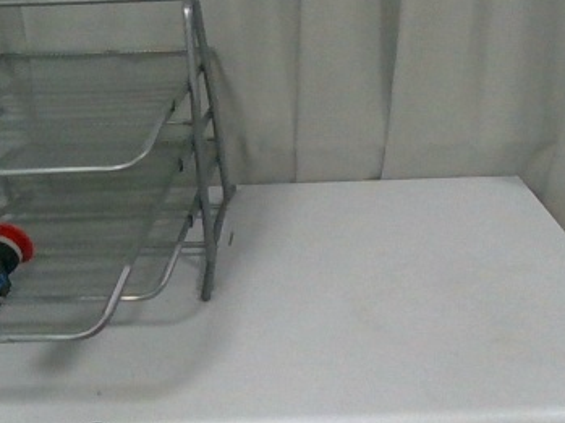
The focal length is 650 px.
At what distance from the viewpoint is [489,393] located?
48.2 cm

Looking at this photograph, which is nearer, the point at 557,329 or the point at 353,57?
the point at 557,329

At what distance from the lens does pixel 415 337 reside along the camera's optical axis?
1.804 feet

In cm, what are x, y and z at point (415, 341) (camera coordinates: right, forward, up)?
(11.4, 54.5, -11.2)

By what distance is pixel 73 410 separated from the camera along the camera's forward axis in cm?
47.9

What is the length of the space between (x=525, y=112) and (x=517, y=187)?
0.092m

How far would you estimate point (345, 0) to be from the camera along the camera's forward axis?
0.734 meters

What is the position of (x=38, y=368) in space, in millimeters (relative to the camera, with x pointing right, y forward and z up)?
(-202, 525, -130)

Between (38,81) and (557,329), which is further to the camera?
(38,81)

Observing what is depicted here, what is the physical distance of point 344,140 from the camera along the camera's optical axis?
819 millimetres

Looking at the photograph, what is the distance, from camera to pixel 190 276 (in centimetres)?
64.7

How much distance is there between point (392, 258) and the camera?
2.201ft

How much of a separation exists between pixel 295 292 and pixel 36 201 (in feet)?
1.118

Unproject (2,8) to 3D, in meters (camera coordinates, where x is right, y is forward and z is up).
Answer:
(-0.301, 0.725, 0.216)

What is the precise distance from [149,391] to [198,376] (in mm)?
40

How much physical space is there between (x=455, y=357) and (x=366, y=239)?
0.213 metres

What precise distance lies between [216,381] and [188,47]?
0.314m

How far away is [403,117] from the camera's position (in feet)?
2.594

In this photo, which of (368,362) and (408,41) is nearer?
(368,362)

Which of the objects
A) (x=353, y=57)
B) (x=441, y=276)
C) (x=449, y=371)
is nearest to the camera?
(x=449, y=371)

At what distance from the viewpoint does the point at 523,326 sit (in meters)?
0.557

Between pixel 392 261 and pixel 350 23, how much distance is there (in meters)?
0.276

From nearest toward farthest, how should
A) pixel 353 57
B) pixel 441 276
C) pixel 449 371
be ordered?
pixel 449 371 < pixel 441 276 < pixel 353 57
